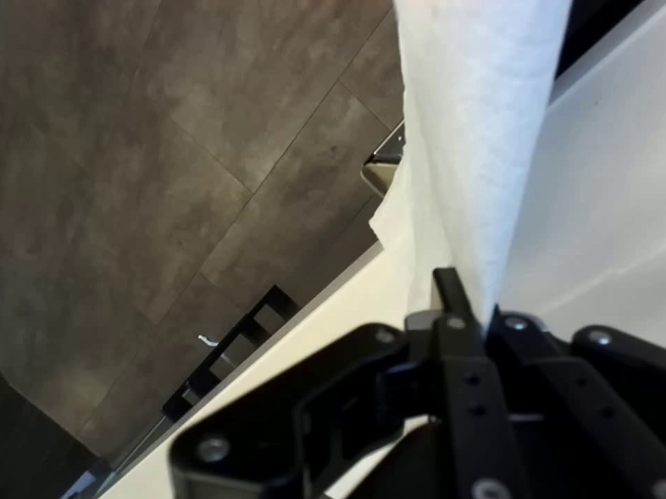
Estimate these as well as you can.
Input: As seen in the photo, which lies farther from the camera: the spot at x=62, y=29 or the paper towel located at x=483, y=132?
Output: spot at x=62, y=29
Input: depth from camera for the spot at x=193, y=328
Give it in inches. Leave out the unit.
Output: 73.8
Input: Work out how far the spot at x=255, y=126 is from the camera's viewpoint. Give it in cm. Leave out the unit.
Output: 129.9
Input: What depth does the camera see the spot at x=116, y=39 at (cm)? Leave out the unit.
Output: 134.8
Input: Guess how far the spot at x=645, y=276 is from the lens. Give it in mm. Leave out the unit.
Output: 225
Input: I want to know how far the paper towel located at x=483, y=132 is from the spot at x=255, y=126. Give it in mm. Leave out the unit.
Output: 1213
